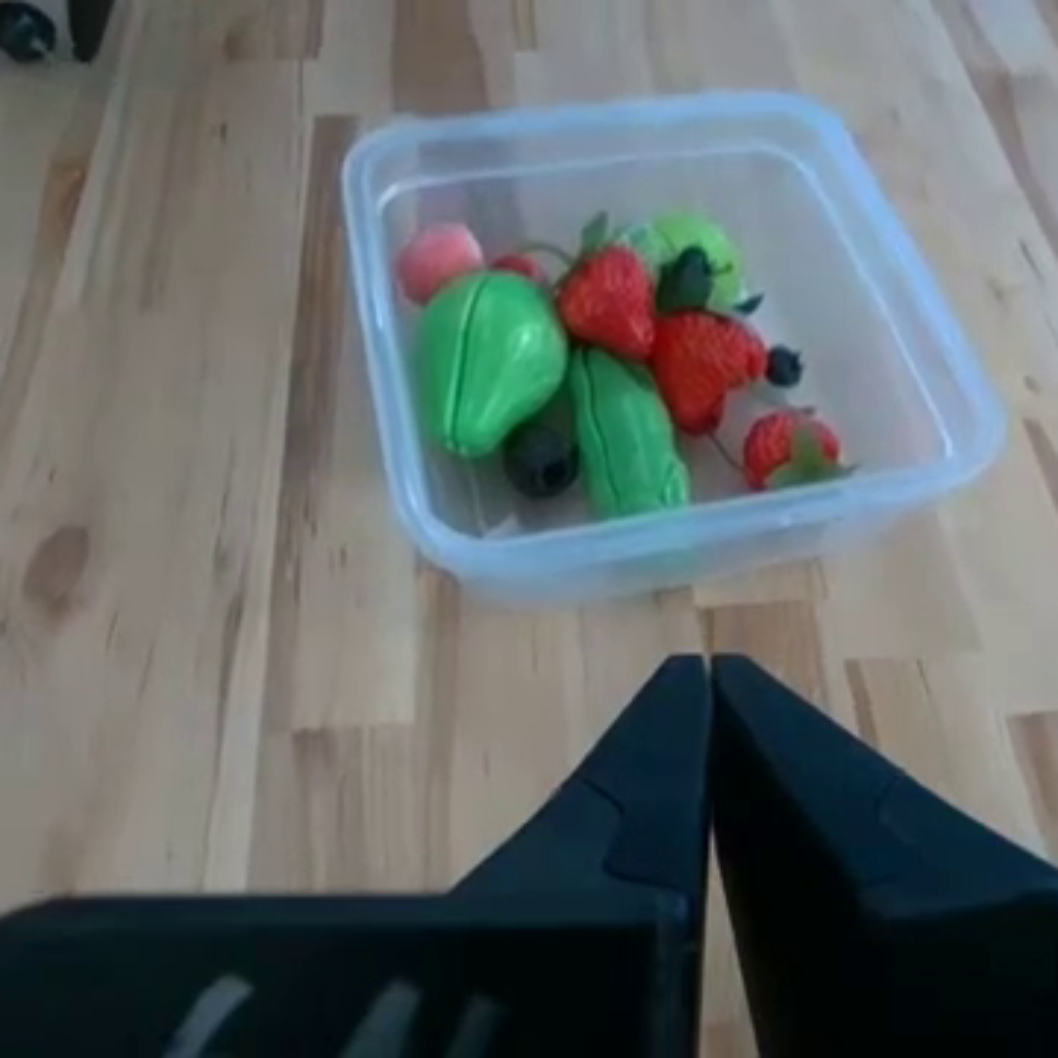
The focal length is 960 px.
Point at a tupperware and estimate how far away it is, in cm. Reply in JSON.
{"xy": [742, 157], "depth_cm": 34.6}
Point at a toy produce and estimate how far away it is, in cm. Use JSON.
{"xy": [495, 348], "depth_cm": 30.1}
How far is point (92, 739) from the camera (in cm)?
27.0
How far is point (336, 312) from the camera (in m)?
0.357
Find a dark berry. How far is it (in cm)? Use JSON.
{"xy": [539, 451], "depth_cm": 31.6}
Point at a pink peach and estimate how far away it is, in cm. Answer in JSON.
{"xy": [442, 251], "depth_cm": 32.2}
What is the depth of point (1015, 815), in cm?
28.2
